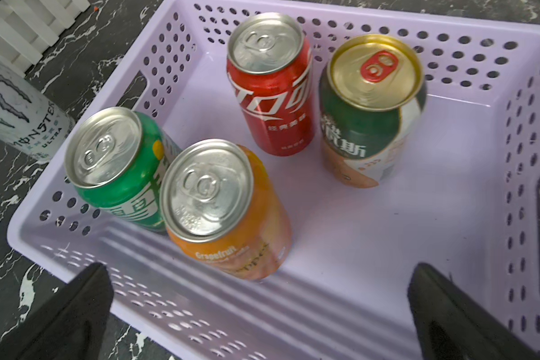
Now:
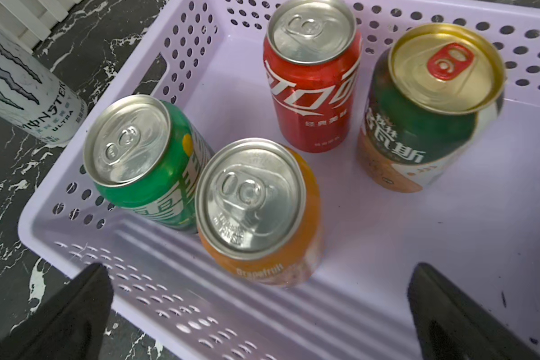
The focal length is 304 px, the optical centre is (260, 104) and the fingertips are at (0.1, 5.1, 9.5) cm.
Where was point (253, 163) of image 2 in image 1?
[211, 160]
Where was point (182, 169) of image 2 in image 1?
[153, 171]
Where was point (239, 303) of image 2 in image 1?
[214, 297]
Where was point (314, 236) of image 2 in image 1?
[265, 222]
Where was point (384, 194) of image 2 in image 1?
[344, 190]
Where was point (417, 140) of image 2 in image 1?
[358, 136]
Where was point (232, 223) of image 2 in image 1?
[191, 213]
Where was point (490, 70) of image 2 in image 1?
[412, 71]
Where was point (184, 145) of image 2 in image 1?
[155, 150]
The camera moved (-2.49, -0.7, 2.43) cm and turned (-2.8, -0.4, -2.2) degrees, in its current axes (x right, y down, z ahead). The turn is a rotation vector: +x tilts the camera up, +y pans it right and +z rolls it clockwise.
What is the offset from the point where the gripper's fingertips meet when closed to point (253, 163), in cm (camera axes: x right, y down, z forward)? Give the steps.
In image 1: (211, 160)
Lens distortion: small
Without the rotation = (211, 160) rotated by (2.8, 0.4, 2.2) degrees = (212, 143)
Disparity in x = 212 − 253 = -41 px
Pixels from centre = 212 − 260 = -48 px
Depth = (focal length × move right − pixels from centre × move ahead) ÷ disparity = (304 × (-2.49) − (-48) × 2.43) ÷ (-41) = (-756.96 − (-116.64)) ÷ (-41) = -640.32 ÷ (-41) = 15.6 cm
Right of the camera ≈ -0.3 cm
Down from the camera ≈ 2.8 cm
From the fingertips = (right, down, depth) − fingertips = (-0.3, 2.8, 15.6) − (0.1, 5.1, 9.5) = (-0.4, -2.3, 6.1) cm
Between the fingers? no
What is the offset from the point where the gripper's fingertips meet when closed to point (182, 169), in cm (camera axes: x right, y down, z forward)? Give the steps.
In image 1: (153, 171)
Lens distortion: small
Without the rotation = (153, 171) rotated by (2.8, 0.4, 2.2) degrees = (154, 151)
Disparity in x = 154 − 182 = -28 px
Pixels from centre = 154 − 260 = -106 px
Depth = (focal length × move right − pixels from centre × move ahead) ÷ disparity = (304 × (-2.49) − (-106) × 2.43) ÷ (-28) = (-756.96 − (-257.58)) ÷ (-28) = -499.38 ÷ (-28) = 17.8 cm
Right of the camera ≈ -4.5 cm
Down from the camera ≈ 3.5 cm
From the fingertips = (right, down, depth) − fingertips = (-4.5, 3.5, 17.8) − (0.1, 5.1, 9.5) = (-4.6, -1.6, 8.3) cm
Between the fingers? no
